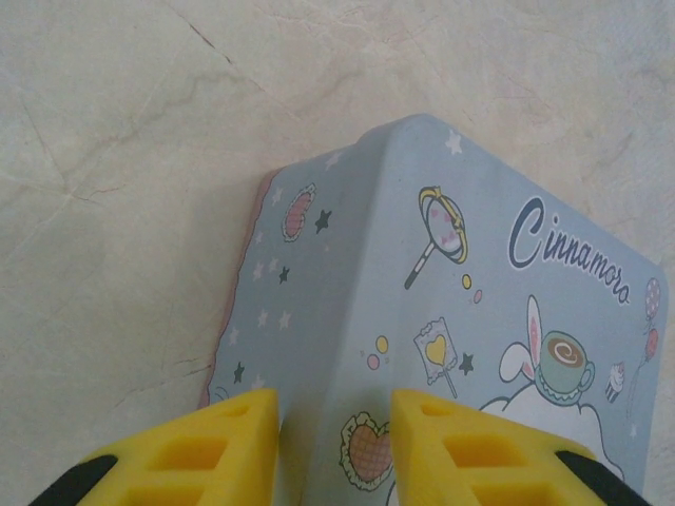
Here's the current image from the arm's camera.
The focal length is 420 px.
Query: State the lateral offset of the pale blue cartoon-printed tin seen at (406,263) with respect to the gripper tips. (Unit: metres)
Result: Right: 0.018 metres
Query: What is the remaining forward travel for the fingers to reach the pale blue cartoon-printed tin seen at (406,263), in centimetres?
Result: Approximately 2.2 centimetres
